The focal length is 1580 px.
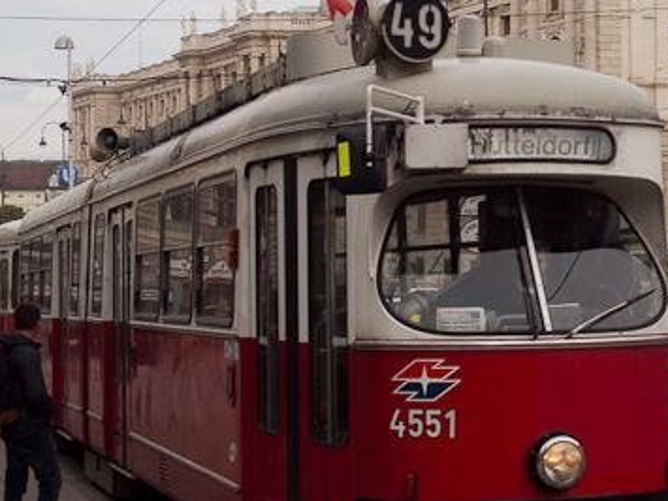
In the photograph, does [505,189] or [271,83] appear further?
[271,83]

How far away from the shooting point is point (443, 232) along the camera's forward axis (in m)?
7.45

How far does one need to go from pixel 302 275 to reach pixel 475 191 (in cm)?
109

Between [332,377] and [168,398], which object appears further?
[168,398]

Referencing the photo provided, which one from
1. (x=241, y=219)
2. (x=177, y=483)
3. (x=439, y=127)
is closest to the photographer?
(x=439, y=127)

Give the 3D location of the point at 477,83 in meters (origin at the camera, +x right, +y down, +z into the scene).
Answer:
(0.69, -0.81, 7.64)

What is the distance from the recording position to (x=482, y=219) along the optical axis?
7.44 metres

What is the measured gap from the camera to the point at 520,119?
7497 millimetres

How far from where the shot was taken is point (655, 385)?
7.55 meters

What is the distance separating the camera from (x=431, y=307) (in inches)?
292

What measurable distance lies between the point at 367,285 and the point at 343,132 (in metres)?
0.75

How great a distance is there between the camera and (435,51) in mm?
7727

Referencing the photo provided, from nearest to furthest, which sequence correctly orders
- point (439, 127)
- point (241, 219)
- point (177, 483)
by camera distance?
1. point (439, 127)
2. point (241, 219)
3. point (177, 483)

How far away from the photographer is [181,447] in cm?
1053

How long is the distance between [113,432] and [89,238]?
2377 mm

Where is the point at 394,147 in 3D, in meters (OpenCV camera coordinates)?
(0.29, -0.49, 7.47)

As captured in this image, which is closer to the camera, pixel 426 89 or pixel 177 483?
pixel 426 89

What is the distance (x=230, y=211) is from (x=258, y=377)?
1142 millimetres

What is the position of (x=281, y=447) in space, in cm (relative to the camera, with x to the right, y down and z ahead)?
(-27, 102, 833)

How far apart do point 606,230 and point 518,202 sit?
489mm

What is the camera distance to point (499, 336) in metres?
7.29

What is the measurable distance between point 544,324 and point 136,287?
18.7 ft

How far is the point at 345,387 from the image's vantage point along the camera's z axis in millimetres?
7697
